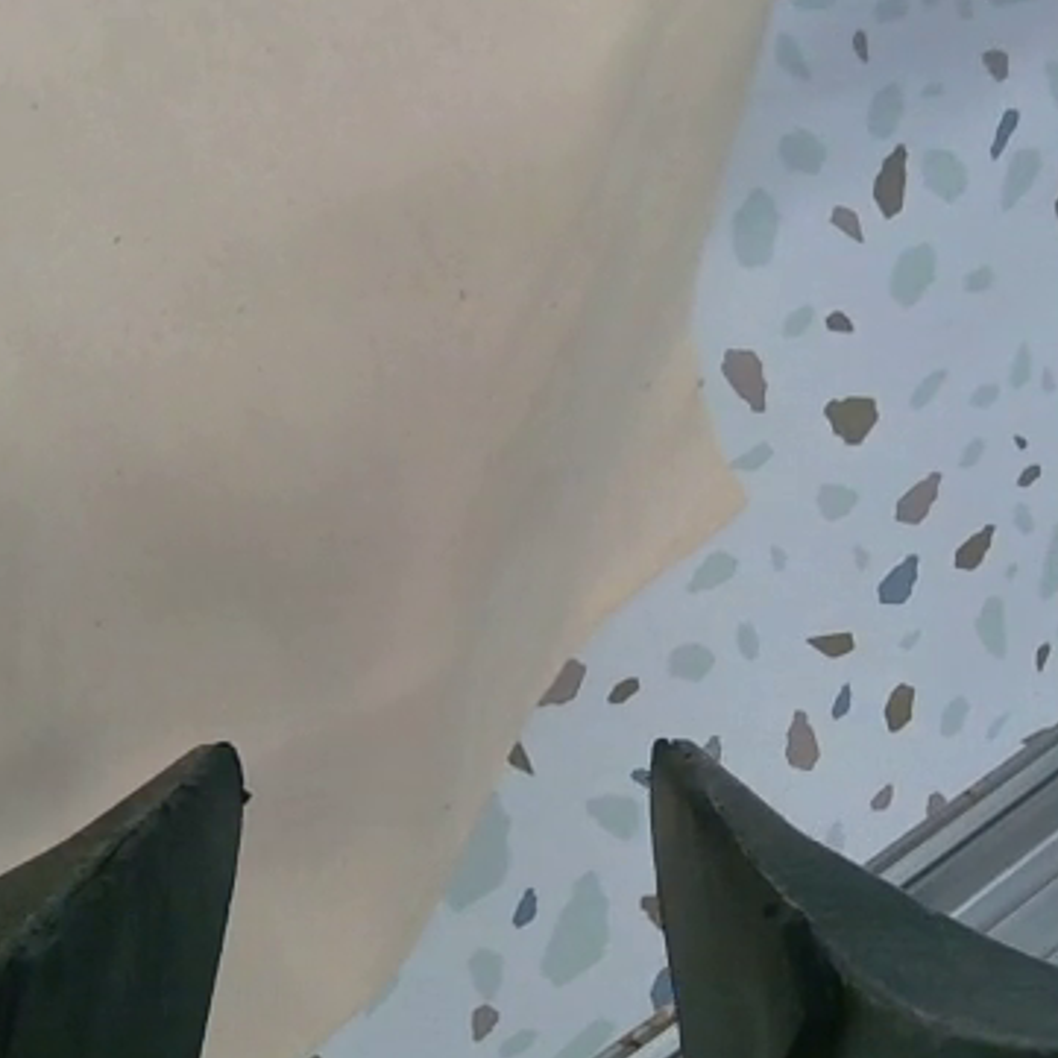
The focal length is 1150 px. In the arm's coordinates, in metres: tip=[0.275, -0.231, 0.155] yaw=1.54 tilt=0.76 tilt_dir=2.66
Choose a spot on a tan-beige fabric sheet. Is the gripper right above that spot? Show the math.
Tan-beige fabric sheet: pixel (124, 279)
Spot straight below the gripper: (246, 579)
Error right in the image ≈ -0.025 m
Error up in the image ≈ 0.069 m
Image right, in the arm's axes = (cos(yaw), sin(yaw)) = (cos(1.54), sin(1.54)) = (0.031, 1.000)
Image up, in the arm's axes = (-sin(yaw), cos(yaw)) = (-1.000, 0.031)
Move = error right * image right + error up * image up = -0.025 * (0.031, 1.000) + 0.069 * (-1.000, 0.031) = (-0.070, -0.023) m
Goal = tip + move = (0.275, -0.231) + (-0.070, -0.023) = (0.205, -0.254) m
Length of the move = sqrt((-0.070)^2 + (-0.023)^2) = 0.074 m
Lined up (within 0.02 m)? 0.074 >= 0.02, so no
